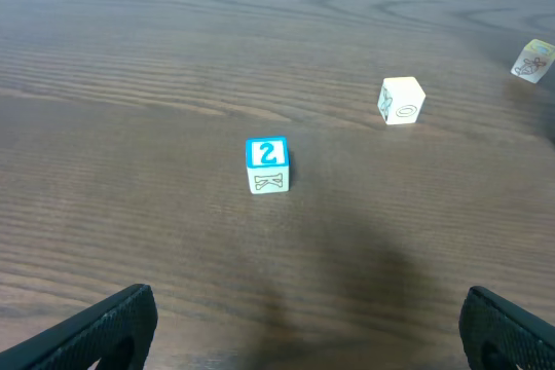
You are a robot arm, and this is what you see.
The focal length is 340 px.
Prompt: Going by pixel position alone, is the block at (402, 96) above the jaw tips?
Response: yes

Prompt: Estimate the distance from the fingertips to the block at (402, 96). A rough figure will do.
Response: 0.24 metres

